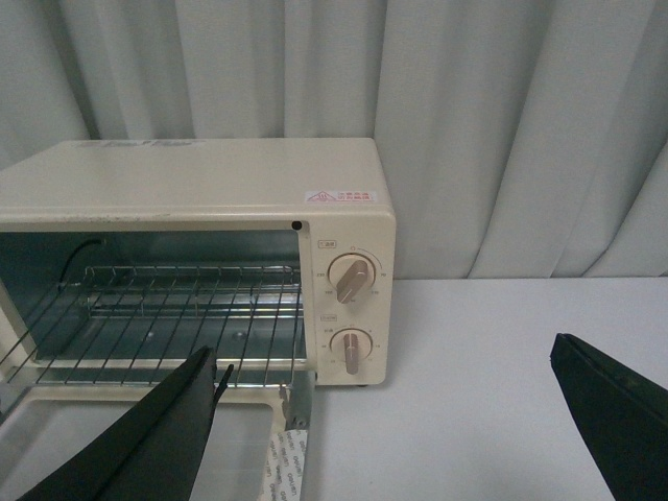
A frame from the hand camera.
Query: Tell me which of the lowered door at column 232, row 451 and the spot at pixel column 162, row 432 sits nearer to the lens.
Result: The spot at pixel column 162, row 432.
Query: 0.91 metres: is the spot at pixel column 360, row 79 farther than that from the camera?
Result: No.
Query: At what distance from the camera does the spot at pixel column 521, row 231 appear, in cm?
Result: 51.4 centimetres.
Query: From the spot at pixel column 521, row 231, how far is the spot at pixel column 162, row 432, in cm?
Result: 51.6 centimetres.
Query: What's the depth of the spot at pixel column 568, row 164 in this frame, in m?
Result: 0.450 metres.
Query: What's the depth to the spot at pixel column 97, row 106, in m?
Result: 0.462 metres.
